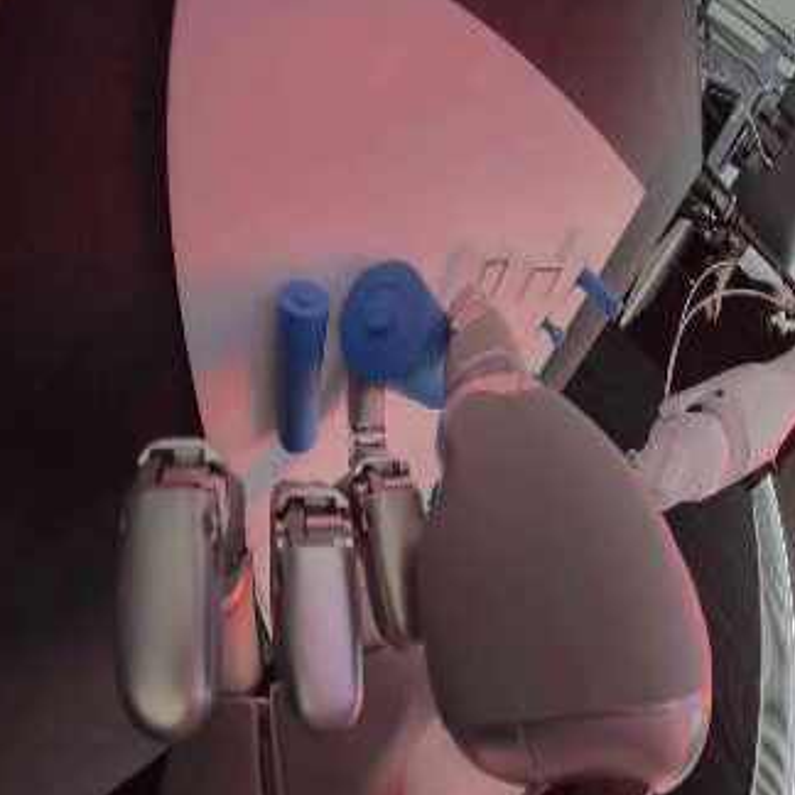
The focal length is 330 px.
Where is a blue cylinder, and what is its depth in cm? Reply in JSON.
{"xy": [300, 361], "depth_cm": 8.7}
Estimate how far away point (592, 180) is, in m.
0.174
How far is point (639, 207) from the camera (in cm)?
28.9
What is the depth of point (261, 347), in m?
0.092
